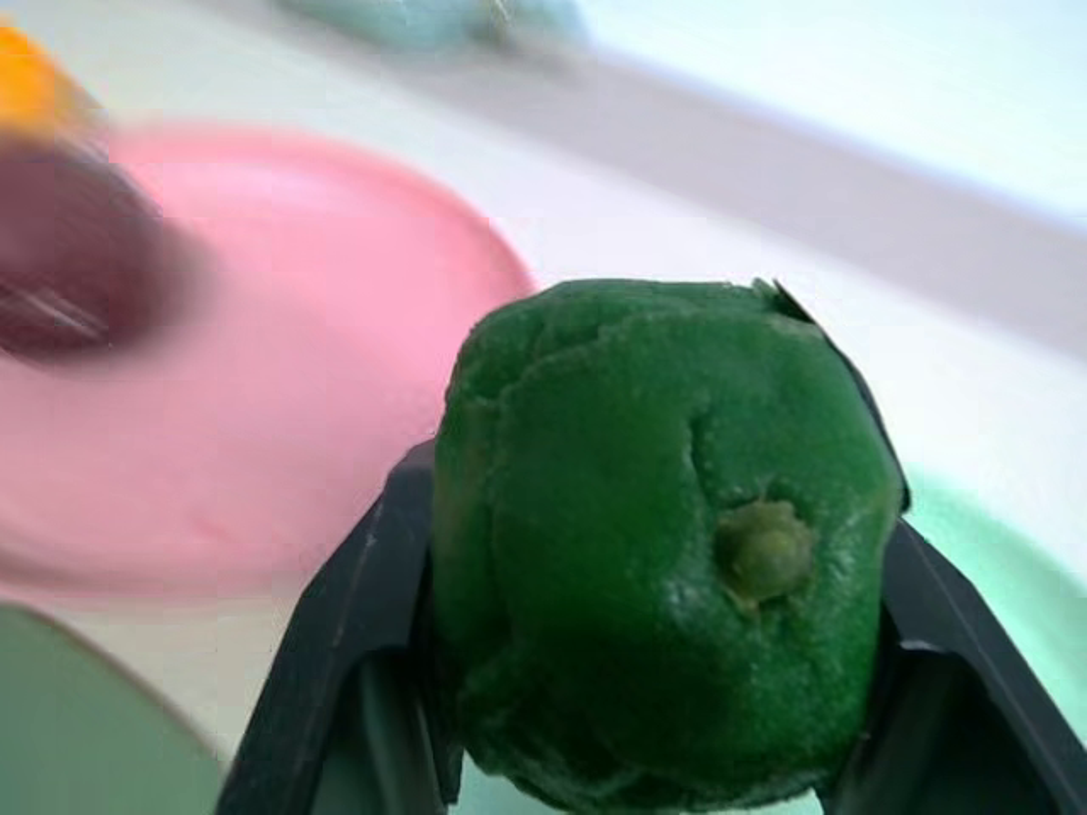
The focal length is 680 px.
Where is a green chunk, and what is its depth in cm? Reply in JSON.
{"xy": [663, 544], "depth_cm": 5.5}
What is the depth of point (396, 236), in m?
0.250
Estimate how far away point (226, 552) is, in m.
0.152
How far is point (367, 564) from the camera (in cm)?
6.7
